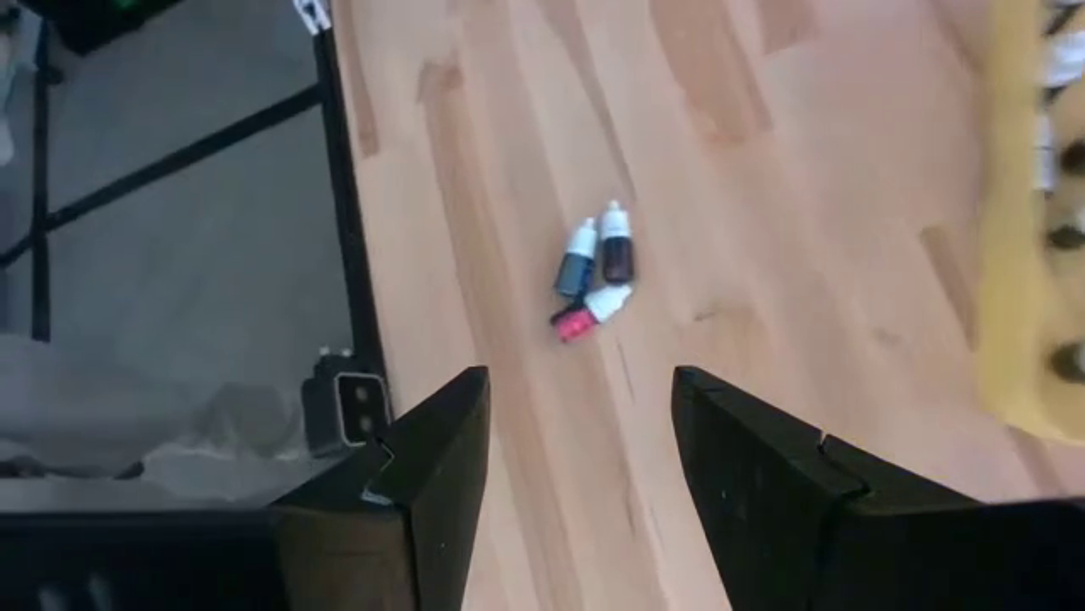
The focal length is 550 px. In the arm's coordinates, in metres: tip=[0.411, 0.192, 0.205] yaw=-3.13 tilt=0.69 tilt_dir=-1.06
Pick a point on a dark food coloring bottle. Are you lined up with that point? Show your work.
Dark food coloring bottle: at (616, 231)
Going straight down, the gripper lands at: (700, 418)
Error right in the image ≈ -0.039 m
Error up in the image ≈ 0.105 m
Image right, in the arm's axes = (cos(yaw), sin(yaw)) = (cos(-3.13), sin(-3.13)) = (-1.000, -0.012)
Image up, in the arm's axes = (-sin(yaw), cos(yaw)) = (0.012, -1.000)
Move = error right * image right + error up * image up = -0.039 * (-1.000, -0.012) + 0.105 * (0.012, -1.000) = (0.040, -0.105) m
Goal = tip + move = (0.411, 0.192) + (0.040, -0.105) = (0.451, 0.087) m
Length of the move = sqrt(0.040^2 + (-0.105)^2) = 0.112 m
Lined up (within 0.02 m)? 0.112 >= 0.02, so no
